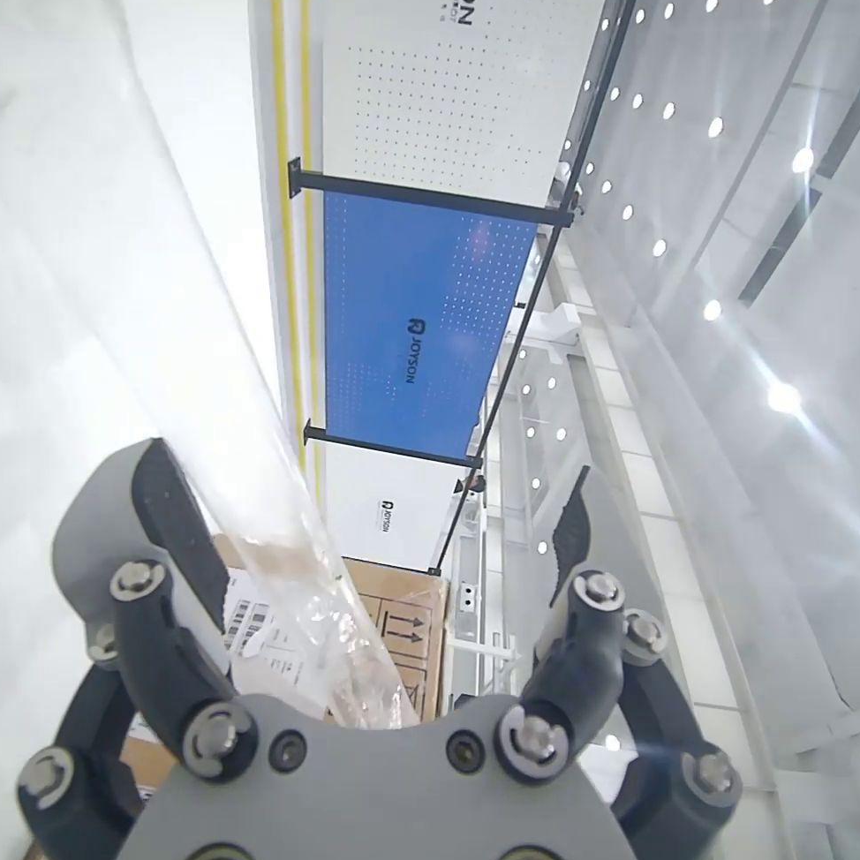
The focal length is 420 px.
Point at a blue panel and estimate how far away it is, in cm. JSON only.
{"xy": [375, 280], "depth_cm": 200.4}
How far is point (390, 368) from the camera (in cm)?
232.1
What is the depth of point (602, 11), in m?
1.19
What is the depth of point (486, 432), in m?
2.56
